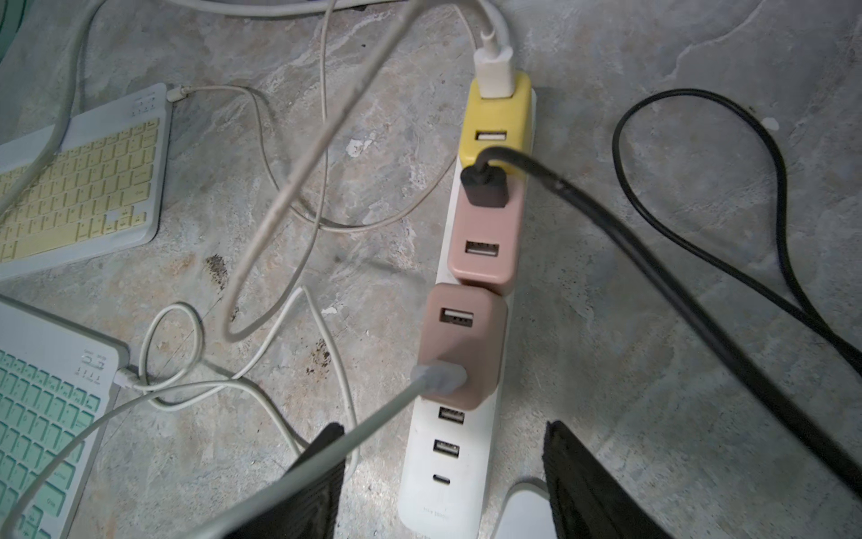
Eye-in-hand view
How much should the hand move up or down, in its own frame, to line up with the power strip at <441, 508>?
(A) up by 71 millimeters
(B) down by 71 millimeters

(B) down by 71 millimeters

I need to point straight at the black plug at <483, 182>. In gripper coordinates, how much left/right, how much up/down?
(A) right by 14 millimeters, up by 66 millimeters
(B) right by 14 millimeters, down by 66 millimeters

(A) right by 14 millimeters, up by 66 millimeters

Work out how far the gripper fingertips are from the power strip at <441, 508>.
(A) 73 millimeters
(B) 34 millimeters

(A) 73 millimeters

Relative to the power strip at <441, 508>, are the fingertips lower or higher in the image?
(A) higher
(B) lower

(A) higher

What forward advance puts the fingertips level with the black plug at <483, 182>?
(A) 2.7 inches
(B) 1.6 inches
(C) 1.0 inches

(B) 1.6 inches

